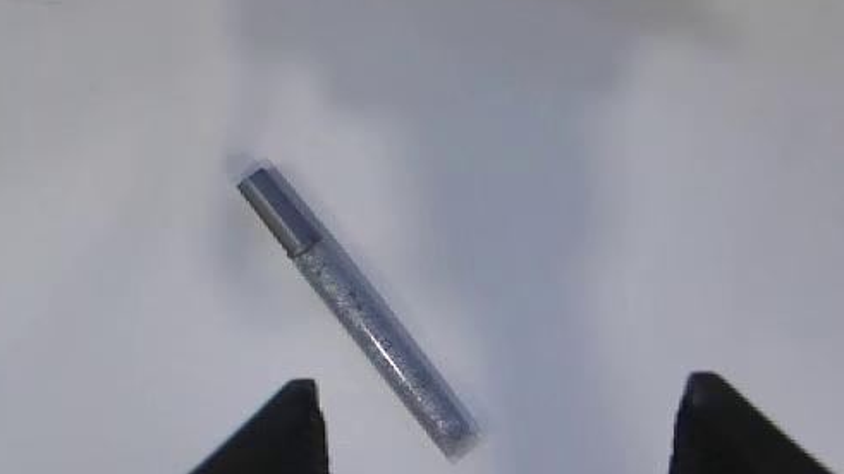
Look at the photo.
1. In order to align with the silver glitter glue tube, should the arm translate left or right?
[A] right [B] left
[B]
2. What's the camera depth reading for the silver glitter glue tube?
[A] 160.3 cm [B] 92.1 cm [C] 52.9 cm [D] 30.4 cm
[D]
